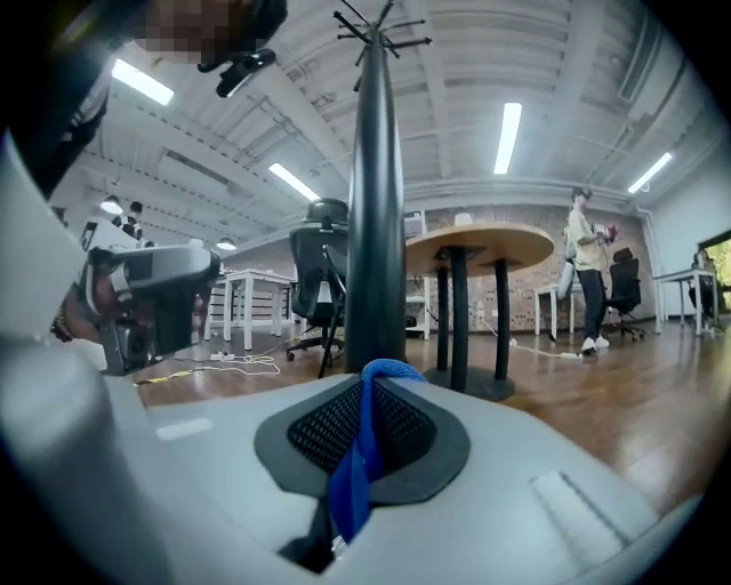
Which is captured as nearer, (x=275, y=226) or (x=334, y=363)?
(x=334, y=363)

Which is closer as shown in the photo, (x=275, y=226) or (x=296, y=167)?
(x=296, y=167)

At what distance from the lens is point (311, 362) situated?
1.220 metres

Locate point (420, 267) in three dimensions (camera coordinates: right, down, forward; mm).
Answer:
(351, -147, 1144)

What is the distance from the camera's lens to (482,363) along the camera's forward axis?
1.170 meters

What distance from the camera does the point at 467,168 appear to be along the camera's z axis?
8.401ft

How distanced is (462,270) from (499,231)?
0.286 m

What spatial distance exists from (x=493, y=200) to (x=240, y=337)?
463.8 centimetres

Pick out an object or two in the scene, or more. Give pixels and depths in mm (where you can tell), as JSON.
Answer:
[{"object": "pole", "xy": [377, 218]}, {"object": "office chair", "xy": [321, 269], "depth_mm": 1223}, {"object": "round wooden table", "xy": [480, 246], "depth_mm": 701}]

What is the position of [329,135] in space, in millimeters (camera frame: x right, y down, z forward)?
(-569, -2193, 1933)

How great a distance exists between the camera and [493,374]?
36.91 inches

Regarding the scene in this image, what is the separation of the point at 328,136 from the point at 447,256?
8.054 ft

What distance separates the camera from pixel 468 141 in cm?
196.4

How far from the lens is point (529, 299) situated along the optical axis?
2.317 meters

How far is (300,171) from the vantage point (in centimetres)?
279.1

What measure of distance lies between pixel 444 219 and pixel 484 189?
940 mm

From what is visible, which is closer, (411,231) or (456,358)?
(456,358)

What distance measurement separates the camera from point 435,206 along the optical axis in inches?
120.87
